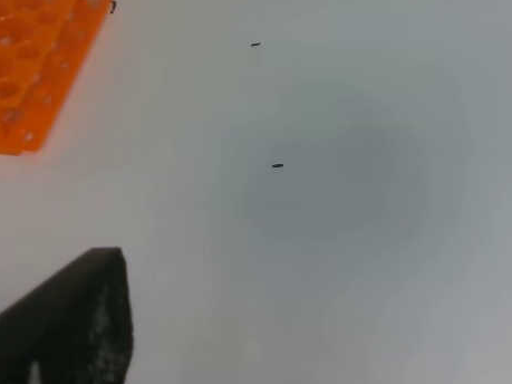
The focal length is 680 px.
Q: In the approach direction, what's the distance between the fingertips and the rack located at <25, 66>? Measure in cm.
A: 32.5 cm.
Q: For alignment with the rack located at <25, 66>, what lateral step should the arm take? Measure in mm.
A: Left by 194 mm.
